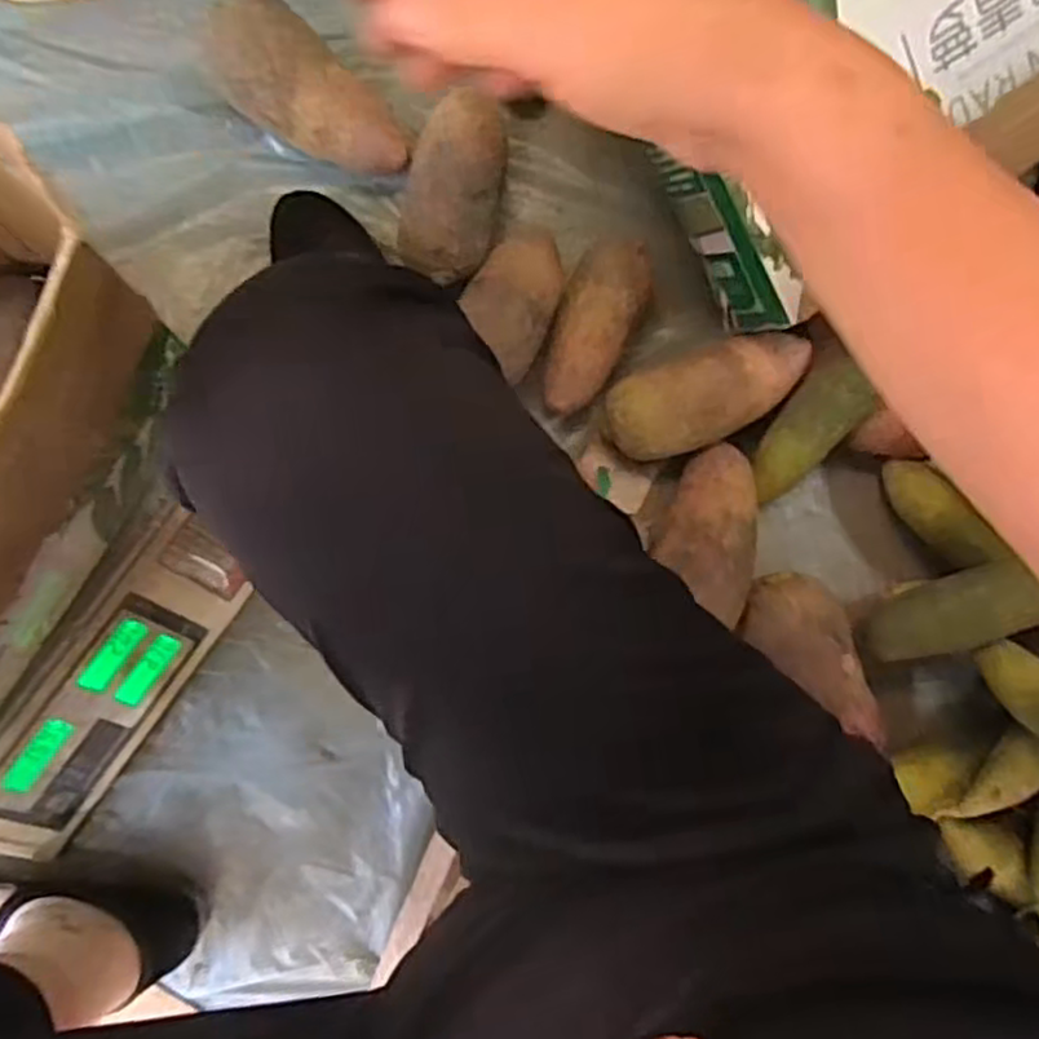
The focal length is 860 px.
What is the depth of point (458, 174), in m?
0.62
